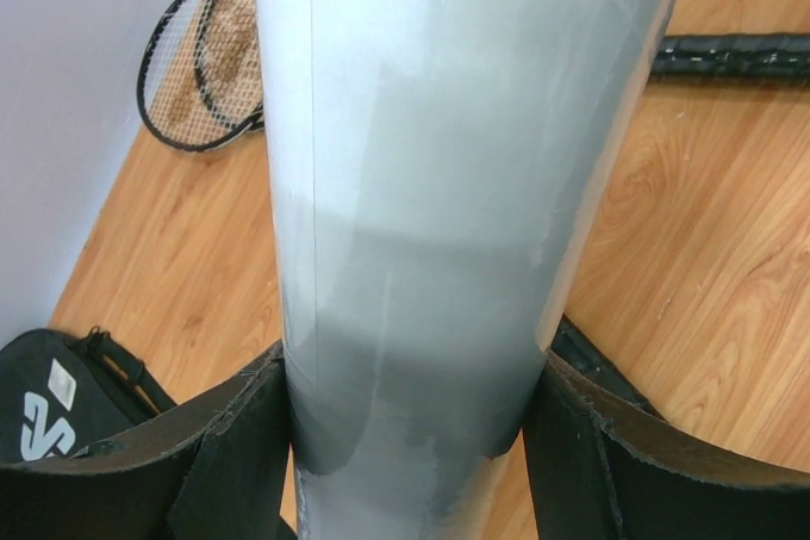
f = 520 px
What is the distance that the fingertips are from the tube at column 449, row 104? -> About 0.095 m
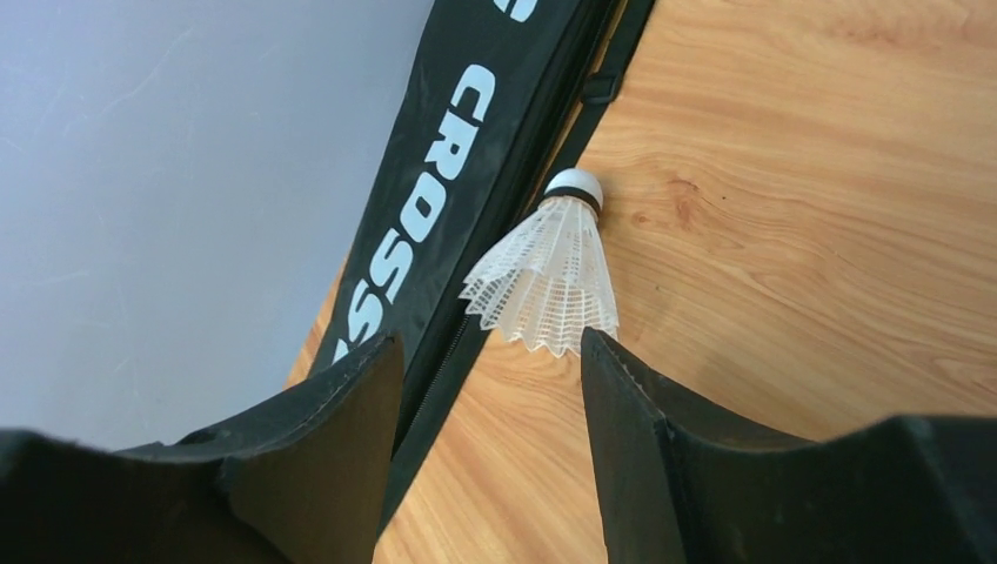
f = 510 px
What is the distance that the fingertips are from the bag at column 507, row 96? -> About 0.205 m
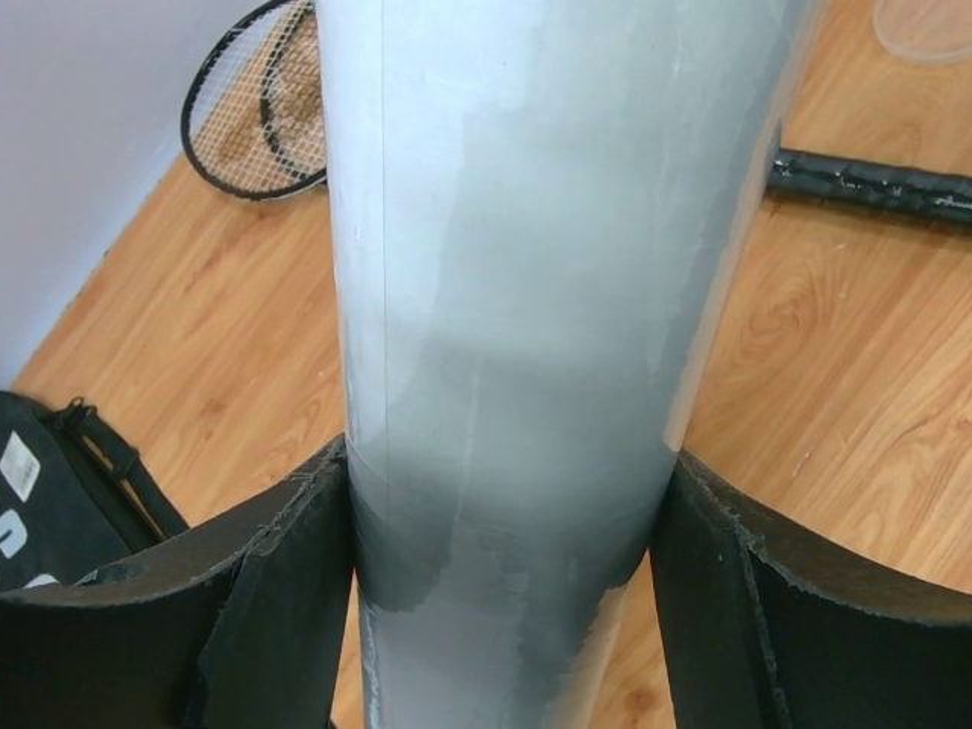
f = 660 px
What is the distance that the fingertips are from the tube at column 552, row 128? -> About 0.094 m
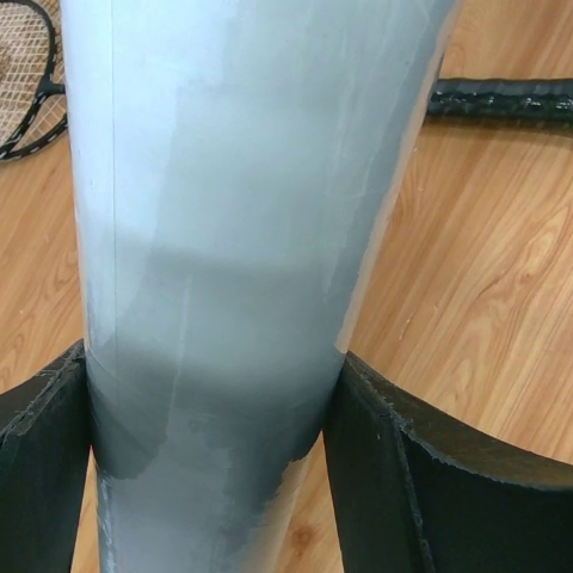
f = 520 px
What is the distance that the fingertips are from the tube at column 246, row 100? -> About 0.094 m
